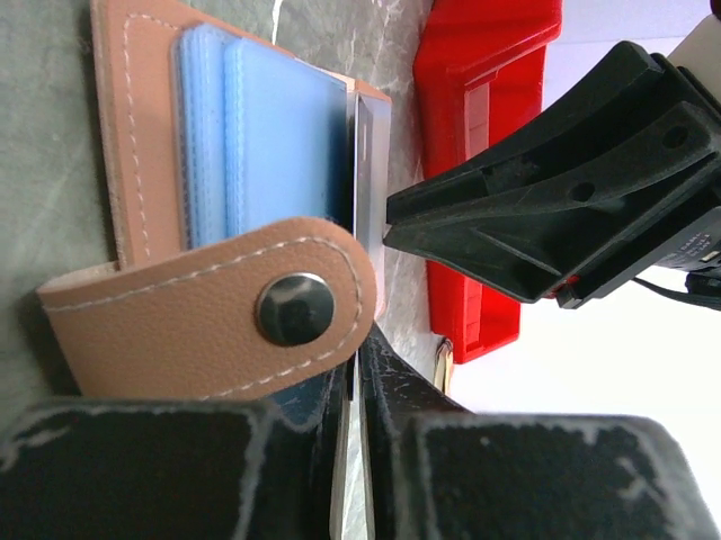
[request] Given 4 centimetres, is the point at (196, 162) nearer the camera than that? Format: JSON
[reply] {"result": false}
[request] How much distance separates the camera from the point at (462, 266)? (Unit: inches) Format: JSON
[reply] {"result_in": 7.9}
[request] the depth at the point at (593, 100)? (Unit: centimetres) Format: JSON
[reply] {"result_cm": 17.0}
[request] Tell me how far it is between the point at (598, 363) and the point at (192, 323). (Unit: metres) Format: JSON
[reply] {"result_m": 0.711}
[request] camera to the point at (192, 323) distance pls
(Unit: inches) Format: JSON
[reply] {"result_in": 2.4}
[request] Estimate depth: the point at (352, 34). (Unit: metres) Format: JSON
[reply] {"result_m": 0.166}
